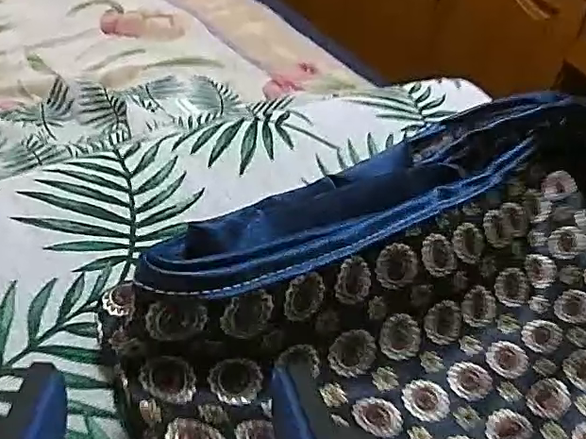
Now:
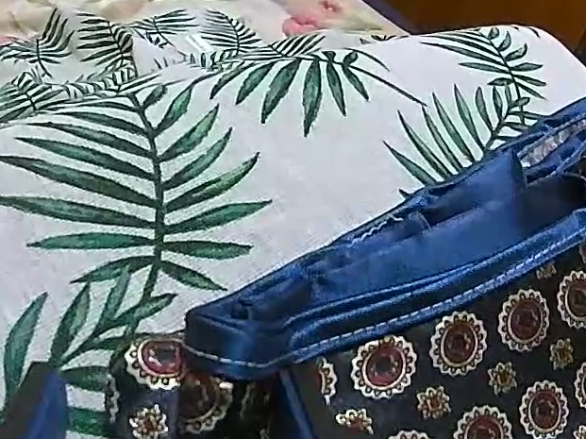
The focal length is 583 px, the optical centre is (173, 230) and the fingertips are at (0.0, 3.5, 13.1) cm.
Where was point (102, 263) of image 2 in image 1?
[93, 260]
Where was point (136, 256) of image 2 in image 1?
[116, 255]
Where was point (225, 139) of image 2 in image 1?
[180, 179]
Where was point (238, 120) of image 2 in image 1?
[191, 165]
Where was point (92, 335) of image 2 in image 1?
[85, 303]
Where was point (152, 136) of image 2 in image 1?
[129, 178]
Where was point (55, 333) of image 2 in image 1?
[61, 303]
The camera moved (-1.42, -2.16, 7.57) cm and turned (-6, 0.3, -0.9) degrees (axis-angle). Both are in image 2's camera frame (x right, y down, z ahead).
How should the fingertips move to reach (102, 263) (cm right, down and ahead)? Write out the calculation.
Same point in image 1: (93, 260)
Lens distortion: small
Corrected for the turn = (93, 260) rotated by (6, -0.3, 0.9) degrees = (90, 198)
Disparity in y = 198 − 263 = -65 px
Pixels from centre = 198 − 230 = -32 px
Depth = (focal length × move down − pixels from centre × move ahead) ÷ disparity = (583 × (-2.16) − (-32) × 7.57) ÷ (-65) = (-1259.28 − (-242.24)) ÷ (-65) = -1017.04 ÷ (-65) = 15.6 cm
Right of the camera = (x − centre x) × depth ÷ focal length = (102 − 173) × 15.6 ÷ 583 = -1.9 cm
Down from the camera = (y − centre y) × depth ÷ focal length = (263 − 230) × 15.6 ÷ 583 = 0.9 cm
From the fingertips = (right, down, depth) − fingertips = (-1.9, 0.9, 15.6) − (0.0, 3.5, 13.1) = (-1.9, -2.6, 2.5) cm
Would the fingertips close on that exact spot? no
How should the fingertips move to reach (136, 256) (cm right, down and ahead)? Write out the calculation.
Same point in image 1: (116, 255)
Lens distortion: small
Corrected for the turn = (116, 255) rotated by (6, -0.3, 0.9) degrees = (113, 193)
Disparity in y = 193 − 256 = -63 px
Pixels from centre = 193 − 230 = -37 px
Depth = (focal length × move down − pixels from centre × move ahead) ÷ disparity = (583 × (-2.16) − (-37) × 7.57) ÷ (-63) = (-1259.28 − (-280.09)) ÷ (-63) = -979.19 ÷ (-63) = 15.5 cm
Right of the camera = (x − centre x) × depth ÷ focal length = (136 − 173) × 15.5 ÷ 583 = -1.0 cm
Down from the camera = (y − centre y) × depth ÷ focal length = (256 − 230) × 15.5 ÷ 583 = 0.7 cm
From the fingertips = (right, down, depth) − fingertips = (-1.0, 0.7, 15.5) − (0.0, 3.5, 13.1) = (-1.0, -2.8, 2.4) cm
Would the fingertips close on that exact spot? no
